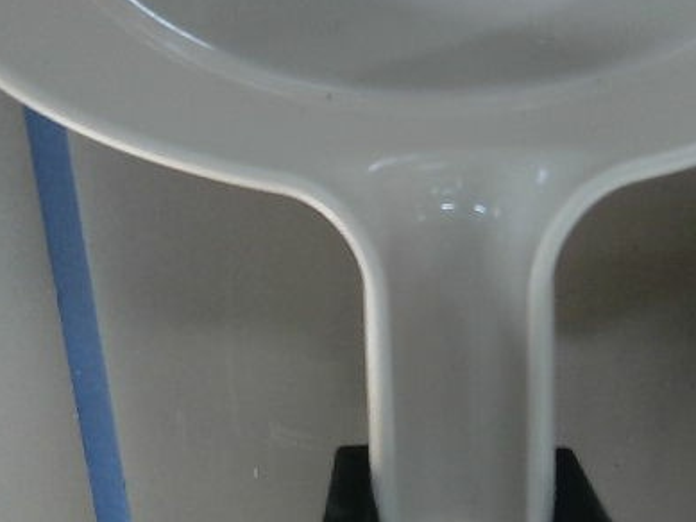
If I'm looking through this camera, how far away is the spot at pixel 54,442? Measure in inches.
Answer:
It's roughly 8.8 in from the lens.
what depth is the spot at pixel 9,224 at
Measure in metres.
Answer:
The depth is 0.211 m.
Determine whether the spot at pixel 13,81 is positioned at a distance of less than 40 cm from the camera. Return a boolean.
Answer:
True
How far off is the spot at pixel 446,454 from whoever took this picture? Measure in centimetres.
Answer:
Roughly 15.3 cm from the viewpoint.
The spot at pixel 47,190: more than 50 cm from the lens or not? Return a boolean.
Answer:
False
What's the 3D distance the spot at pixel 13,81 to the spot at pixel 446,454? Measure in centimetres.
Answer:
Around 10.7 cm, point to point.
